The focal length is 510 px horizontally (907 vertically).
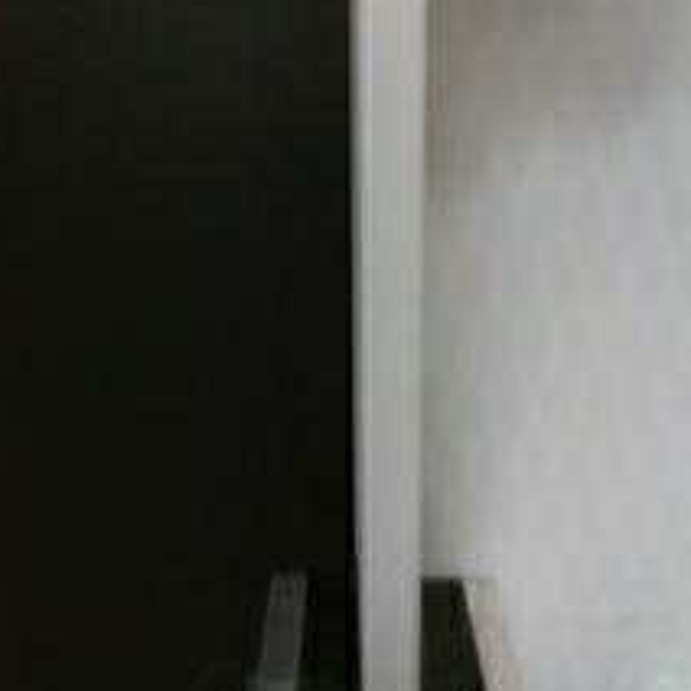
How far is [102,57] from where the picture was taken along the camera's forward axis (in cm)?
11.5

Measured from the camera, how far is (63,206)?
11.9 cm

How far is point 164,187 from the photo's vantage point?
0.380ft

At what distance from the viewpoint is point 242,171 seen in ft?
0.373

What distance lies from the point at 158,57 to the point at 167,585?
0.069 m

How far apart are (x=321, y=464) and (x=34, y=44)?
8.4 cm

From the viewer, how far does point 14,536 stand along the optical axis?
0.416ft

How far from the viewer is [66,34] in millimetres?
115

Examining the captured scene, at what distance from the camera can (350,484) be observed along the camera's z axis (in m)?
0.117

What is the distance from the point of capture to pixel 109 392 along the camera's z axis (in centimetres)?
12.1

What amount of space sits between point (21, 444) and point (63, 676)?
0.034 meters

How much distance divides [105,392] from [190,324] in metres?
0.023

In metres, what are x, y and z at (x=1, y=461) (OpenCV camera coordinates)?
(-0.083, 0.016, 0.126)

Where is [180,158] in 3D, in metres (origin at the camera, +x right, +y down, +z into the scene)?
(-0.037, -0.023, 0.115)

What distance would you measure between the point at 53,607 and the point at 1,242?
51mm

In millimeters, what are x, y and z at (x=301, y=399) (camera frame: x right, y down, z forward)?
(-10, 7, 117)

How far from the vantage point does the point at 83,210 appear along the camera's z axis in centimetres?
11.8

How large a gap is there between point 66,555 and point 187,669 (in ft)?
0.109
